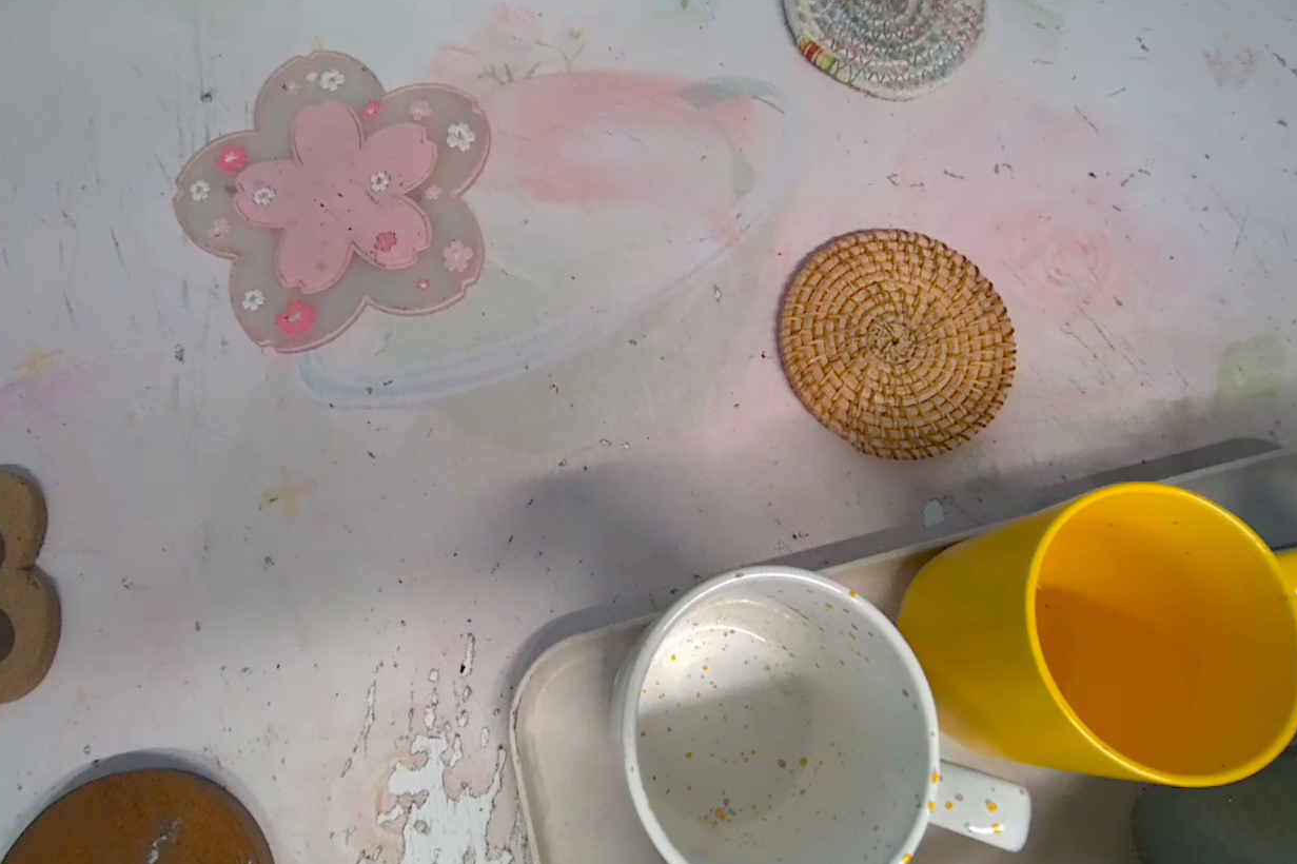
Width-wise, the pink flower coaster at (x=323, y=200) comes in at 15.0 centimeters.
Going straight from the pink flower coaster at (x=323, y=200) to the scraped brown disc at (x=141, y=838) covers 26.8 centimeters.
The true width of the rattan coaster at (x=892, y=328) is 10.7 centimeters.
